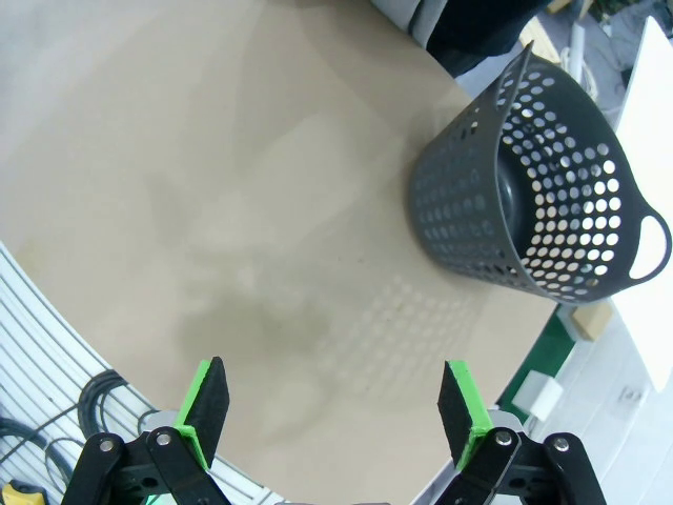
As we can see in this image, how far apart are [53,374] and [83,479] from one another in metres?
0.551

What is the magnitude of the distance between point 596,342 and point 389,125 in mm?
1646

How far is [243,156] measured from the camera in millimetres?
418

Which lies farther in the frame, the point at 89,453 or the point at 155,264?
the point at 155,264

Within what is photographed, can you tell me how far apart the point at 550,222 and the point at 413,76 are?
0.280 metres

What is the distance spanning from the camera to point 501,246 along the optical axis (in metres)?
0.299

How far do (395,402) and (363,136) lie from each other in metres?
0.343

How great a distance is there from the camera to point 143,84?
0.383 meters

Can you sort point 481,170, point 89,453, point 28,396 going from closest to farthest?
point 89,453 < point 481,170 < point 28,396

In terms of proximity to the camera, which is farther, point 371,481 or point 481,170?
point 371,481

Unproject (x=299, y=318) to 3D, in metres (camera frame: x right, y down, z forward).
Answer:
(-0.043, 0.062, 0.433)

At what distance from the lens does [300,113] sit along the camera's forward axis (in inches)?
17.26

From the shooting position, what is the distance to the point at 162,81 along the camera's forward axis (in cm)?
38.9

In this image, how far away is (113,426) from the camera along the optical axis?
46.8cm

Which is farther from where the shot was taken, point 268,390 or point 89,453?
point 268,390

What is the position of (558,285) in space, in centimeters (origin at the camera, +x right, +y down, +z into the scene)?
(26.1, 2.6, 39.4)

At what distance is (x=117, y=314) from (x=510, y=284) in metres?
0.412

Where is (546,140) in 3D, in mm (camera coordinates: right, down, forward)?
(267, -157, 417)

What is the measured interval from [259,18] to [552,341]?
1.728 m

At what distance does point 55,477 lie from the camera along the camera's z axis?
1.445 feet

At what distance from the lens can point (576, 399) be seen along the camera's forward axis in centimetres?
139.2

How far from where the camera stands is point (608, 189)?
36.8 centimetres

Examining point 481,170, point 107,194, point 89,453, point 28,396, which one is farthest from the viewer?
point 28,396
